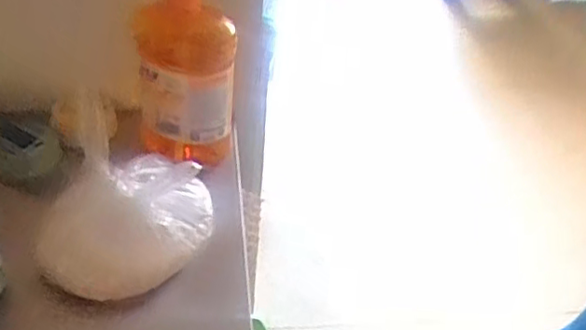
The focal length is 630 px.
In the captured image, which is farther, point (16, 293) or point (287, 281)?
point (287, 281)

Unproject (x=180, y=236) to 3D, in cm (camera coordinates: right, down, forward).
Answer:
(-11.4, 7.2, 63.7)

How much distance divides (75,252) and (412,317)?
94.6cm

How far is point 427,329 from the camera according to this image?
1405 millimetres

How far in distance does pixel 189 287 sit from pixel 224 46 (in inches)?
10.20

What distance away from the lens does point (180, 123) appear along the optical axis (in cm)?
71.7

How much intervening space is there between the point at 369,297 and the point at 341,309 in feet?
0.353

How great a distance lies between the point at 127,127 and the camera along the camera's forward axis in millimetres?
865

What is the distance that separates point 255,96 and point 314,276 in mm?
610

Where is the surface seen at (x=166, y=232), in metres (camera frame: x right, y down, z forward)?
(-0.124, 0.066, 0.615)

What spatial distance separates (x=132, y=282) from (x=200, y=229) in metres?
0.088

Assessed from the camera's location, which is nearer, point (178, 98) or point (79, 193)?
point (79, 193)

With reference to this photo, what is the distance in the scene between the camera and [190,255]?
65.3 cm

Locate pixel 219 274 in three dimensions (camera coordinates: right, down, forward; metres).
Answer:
(-0.078, 0.117, 0.669)

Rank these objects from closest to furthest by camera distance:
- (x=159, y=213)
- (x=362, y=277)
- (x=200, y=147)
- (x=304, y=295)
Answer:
1. (x=159, y=213)
2. (x=200, y=147)
3. (x=362, y=277)
4. (x=304, y=295)

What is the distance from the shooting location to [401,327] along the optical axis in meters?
1.444

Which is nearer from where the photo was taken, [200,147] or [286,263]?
[200,147]

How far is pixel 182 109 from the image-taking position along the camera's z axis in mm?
699

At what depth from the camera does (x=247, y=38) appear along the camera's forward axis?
2.687 feet

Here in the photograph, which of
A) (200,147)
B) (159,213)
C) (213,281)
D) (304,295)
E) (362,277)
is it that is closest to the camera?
(159,213)

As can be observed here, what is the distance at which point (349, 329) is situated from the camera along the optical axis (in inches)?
54.57

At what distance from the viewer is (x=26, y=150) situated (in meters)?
0.726

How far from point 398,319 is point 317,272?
0.217m
